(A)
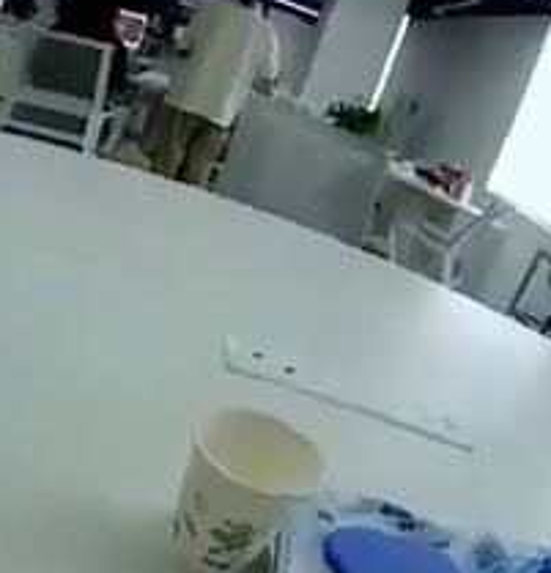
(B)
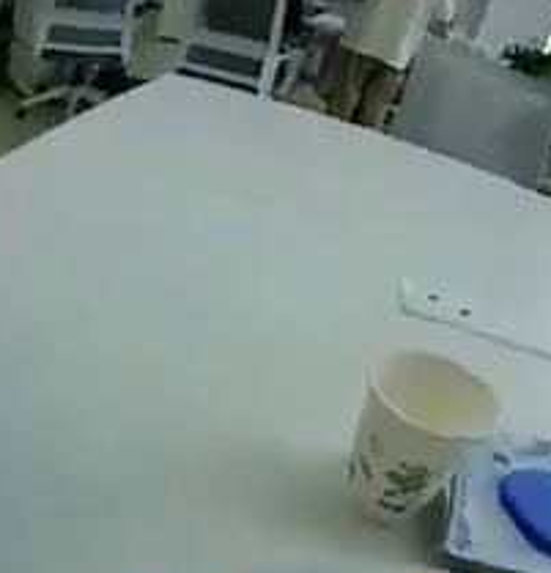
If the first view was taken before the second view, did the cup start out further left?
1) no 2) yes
2
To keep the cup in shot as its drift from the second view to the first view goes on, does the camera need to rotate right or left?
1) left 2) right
1
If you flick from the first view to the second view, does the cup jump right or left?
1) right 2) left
1
